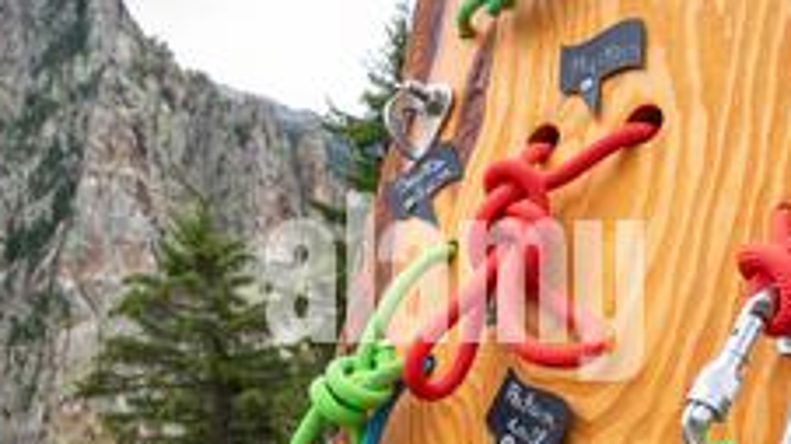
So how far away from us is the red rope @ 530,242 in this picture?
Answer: Roughly 51.1 centimeters.
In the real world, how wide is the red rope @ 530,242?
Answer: Close to 9.1 centimeters.
